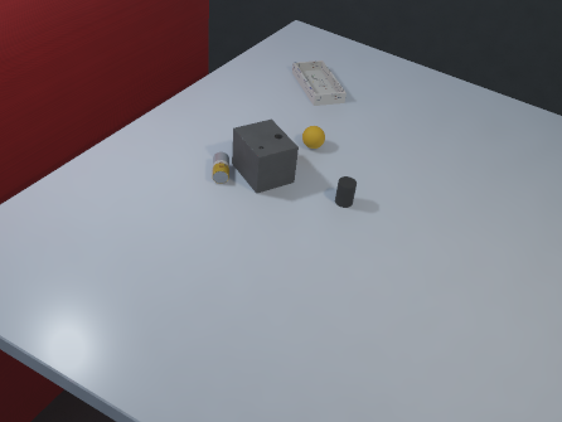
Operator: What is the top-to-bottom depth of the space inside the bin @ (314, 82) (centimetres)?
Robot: 1.9 centimeters.
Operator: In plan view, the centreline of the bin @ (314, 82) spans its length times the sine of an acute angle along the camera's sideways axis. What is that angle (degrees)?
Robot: 22°.
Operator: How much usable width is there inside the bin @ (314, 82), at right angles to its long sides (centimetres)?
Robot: 5.6 centimeters.
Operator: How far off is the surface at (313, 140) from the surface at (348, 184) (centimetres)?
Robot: 14.0 centimeters.
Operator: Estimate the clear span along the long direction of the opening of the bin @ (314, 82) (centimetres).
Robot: 12.0 centimeters.
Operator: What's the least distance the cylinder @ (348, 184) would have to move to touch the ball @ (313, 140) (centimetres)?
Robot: 11.7 centimeters.
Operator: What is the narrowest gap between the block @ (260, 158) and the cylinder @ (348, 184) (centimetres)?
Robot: 7.3 centimeters.
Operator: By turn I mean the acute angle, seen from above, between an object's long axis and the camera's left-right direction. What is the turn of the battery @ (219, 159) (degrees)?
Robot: 87°.
